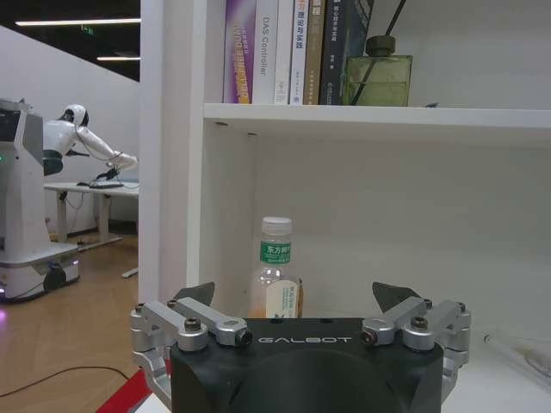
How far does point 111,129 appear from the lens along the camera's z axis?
14.079ft

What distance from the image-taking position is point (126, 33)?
5.083 metres

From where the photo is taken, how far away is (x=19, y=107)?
7.039 ft

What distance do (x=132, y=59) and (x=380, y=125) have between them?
19.417 feet

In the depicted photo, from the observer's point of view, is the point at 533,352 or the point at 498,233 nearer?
the point at 533,352

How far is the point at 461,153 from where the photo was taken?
572 millimetres

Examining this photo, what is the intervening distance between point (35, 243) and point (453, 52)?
2.693 m

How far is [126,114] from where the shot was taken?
4525 millimetres

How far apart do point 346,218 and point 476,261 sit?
0.772ft

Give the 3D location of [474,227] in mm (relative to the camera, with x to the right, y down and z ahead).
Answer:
(343, 30, 581)

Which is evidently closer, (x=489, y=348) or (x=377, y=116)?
(x=377, y=116)

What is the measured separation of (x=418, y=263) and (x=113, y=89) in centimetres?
468.7

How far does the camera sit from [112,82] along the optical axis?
169.21 inches

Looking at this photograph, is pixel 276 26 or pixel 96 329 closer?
pixel 276 26

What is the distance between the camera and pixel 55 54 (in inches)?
139.86

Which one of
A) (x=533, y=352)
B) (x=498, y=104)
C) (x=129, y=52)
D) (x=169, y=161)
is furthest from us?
(x=129, y=52)

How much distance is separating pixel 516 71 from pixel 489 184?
18.4 cm

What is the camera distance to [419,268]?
2.000 ft

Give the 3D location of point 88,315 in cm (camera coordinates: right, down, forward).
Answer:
(-119.5, 66.9, 213.6)

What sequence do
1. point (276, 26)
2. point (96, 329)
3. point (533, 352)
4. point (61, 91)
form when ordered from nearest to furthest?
point (276, 26) → point (533, 352) → point (96, 329) → point (61, 91)

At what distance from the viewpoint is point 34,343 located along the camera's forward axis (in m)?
1.799

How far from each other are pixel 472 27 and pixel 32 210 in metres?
2.643

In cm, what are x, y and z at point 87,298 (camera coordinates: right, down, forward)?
(-133.3, 62.7, 237.4)
